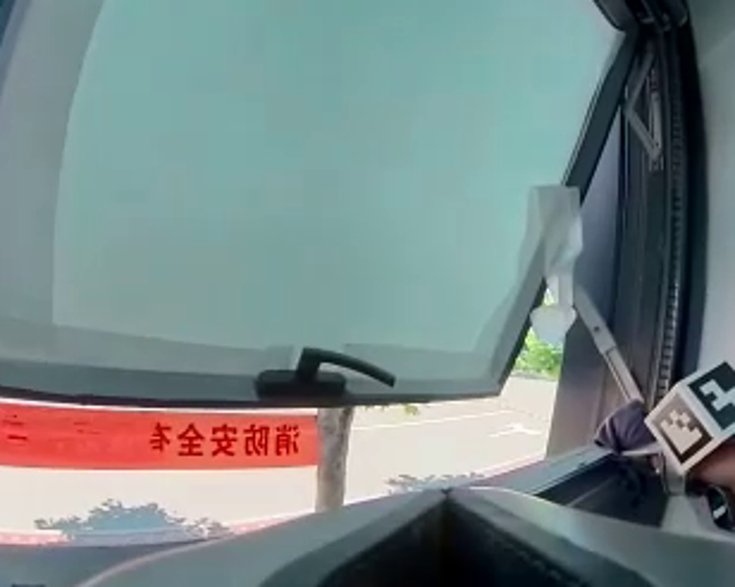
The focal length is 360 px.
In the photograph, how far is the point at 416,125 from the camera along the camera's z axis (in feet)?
1.46

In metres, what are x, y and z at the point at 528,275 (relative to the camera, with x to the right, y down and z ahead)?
(0.285, -0.035, 0.599)

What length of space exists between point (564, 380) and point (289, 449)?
3836mm

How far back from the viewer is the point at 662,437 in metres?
0.25

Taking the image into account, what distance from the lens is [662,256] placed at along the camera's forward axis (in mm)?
427

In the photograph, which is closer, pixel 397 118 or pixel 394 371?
pixel 397 118

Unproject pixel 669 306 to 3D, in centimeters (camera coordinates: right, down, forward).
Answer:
(43.1, 1.3, 40.4)

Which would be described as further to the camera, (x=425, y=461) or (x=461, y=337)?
(x=425, y=461)

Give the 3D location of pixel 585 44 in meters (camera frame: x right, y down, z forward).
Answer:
(0.365, -0.464, 0.502)

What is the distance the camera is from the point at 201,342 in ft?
1.39

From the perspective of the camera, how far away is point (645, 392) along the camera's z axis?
0.42 metres

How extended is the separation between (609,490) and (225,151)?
0.60 metres

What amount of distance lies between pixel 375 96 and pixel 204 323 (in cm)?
33.1

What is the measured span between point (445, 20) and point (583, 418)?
67.4 cm

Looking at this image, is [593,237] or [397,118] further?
[593,237]

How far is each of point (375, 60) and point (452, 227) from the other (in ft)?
0.82

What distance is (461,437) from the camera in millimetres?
4154

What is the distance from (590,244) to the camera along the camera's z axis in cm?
57.4

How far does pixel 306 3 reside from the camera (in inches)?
13.47

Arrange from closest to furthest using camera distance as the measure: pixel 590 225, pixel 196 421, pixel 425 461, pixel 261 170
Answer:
pixel 261 170 → pixel 590 225 → pixel 196 421 → pixel 425 461

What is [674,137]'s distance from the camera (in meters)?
0.42

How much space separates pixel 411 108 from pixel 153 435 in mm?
4019

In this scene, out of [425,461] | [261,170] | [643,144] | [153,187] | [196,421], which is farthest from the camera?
[425,461]
